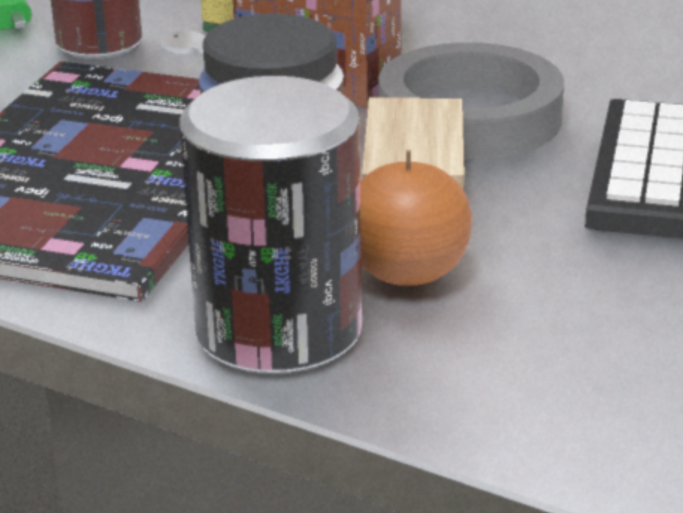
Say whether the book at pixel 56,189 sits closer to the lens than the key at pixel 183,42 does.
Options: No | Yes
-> Yes
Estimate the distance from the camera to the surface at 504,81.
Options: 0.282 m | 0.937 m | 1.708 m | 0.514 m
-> 0.937 m
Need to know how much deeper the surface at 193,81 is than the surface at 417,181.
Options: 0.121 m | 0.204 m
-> 0.204 m
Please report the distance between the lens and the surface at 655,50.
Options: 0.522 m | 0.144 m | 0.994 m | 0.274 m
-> 0.994 m
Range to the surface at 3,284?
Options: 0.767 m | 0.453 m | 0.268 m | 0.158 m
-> 0.767 m
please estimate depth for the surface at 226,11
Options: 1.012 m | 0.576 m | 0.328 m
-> 1.012 m
